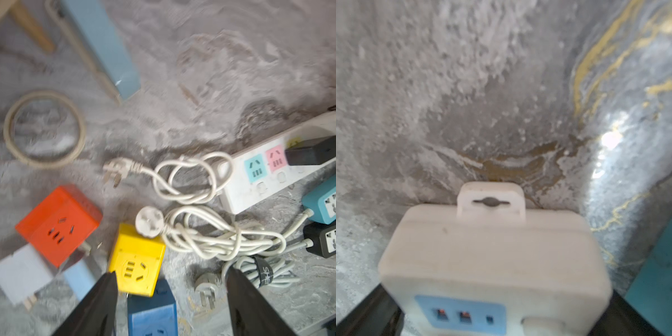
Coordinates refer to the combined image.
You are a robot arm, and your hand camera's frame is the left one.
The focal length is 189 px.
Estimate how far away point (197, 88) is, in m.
0.304
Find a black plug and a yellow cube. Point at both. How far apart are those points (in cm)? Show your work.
Black plug: pixel (312, 150), depth ≈ 26.3 cm
Yellow cube: pixel (136, 258), depth ≈ 21.9 cm
Offset across the image ≈ 26.8 cm
Depth offset = 26.3 − 21.9 = 4.4 cm
Straight-line distance = √(offset across the image² + depth offset²) = √(26.8² + 4.4²) = 27.2 cm
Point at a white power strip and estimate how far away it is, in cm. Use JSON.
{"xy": [265, 177], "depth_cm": 29.8}
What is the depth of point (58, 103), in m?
0.253
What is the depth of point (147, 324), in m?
0.222
